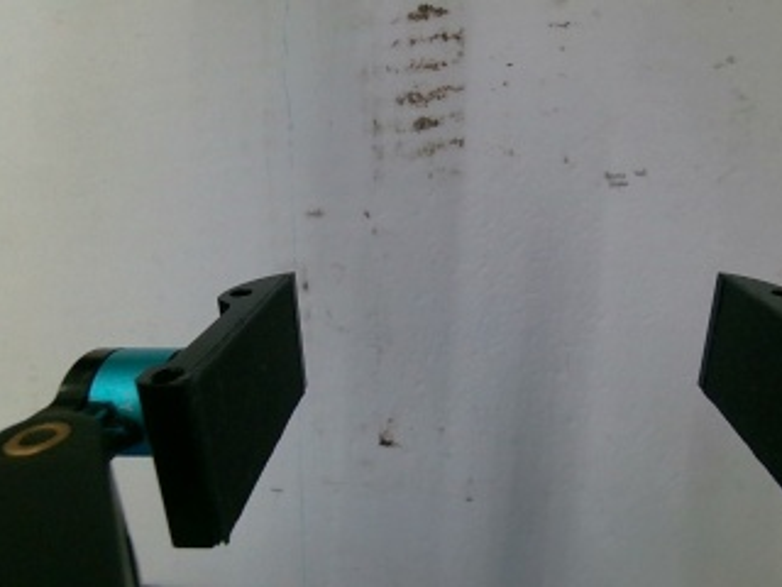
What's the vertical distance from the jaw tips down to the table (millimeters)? 105
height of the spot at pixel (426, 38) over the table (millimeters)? 0
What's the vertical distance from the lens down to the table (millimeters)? 218
